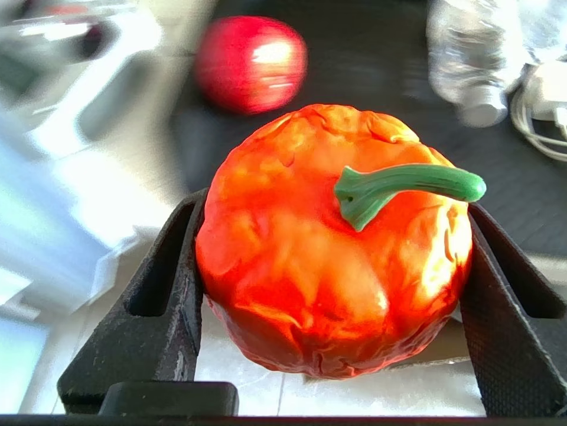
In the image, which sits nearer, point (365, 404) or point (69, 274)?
point (69, 274)

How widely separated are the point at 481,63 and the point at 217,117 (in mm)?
244

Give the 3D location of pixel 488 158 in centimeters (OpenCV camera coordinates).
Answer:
(17.9, -4.7, 32.7)

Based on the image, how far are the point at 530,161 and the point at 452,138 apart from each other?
68 millimetres

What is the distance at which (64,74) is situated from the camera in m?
0.34

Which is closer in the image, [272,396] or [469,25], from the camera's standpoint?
[469,25]

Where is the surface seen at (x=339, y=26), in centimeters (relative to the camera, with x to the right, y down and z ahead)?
(6.2, -20.3, 41.5)

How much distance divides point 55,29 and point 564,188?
465 millimetres

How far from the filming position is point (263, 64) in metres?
0.34

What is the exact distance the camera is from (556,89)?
12.56 inches

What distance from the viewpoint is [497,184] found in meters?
0.32

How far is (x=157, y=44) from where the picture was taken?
427 mm

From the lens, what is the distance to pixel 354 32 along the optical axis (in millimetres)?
410

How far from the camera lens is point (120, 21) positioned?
0.36 m

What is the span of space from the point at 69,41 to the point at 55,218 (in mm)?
162

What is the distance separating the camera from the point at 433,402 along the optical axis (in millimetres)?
1016

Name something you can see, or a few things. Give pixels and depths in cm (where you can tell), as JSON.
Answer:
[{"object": "water bottle", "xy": [463, 60]}, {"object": "black tray", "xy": [566, 201], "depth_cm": 30.5}]

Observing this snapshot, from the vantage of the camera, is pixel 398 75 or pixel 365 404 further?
pixel 365 404
